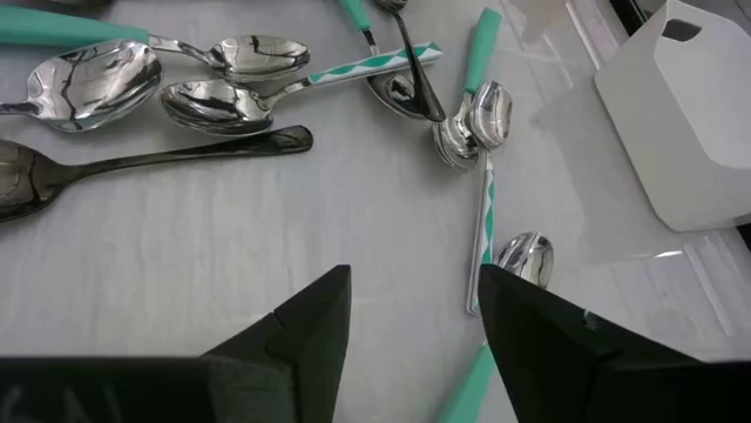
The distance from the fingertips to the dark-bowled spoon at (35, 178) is 15.4cm.
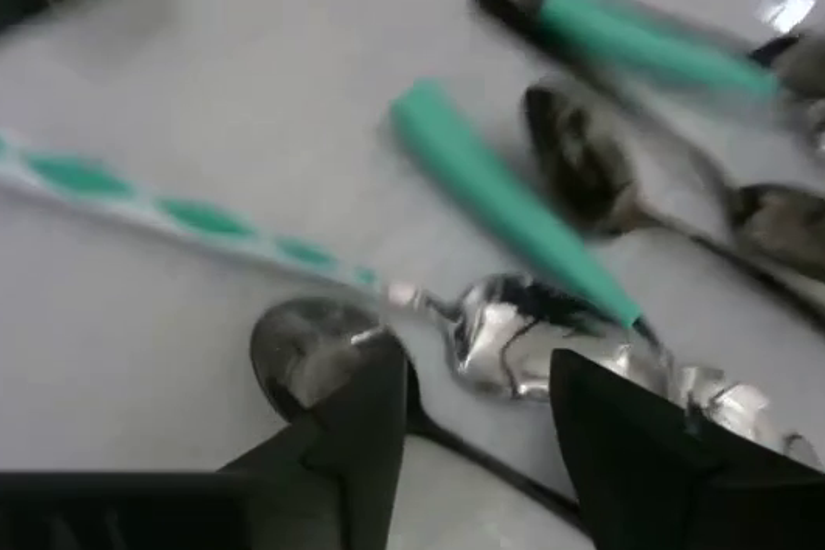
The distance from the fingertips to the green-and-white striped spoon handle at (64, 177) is 12.7cm.
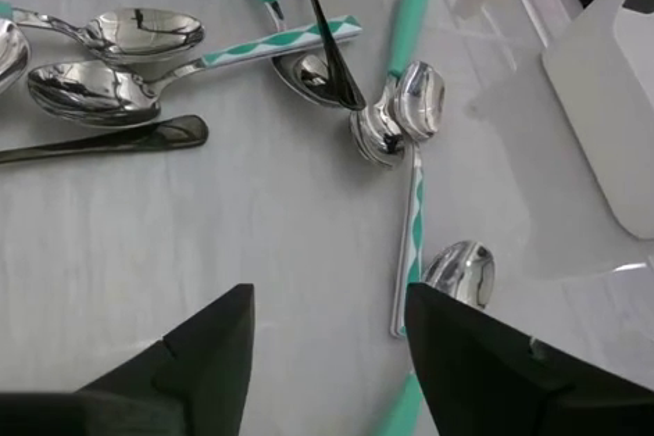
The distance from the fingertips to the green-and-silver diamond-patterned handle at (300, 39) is 18.5cm.
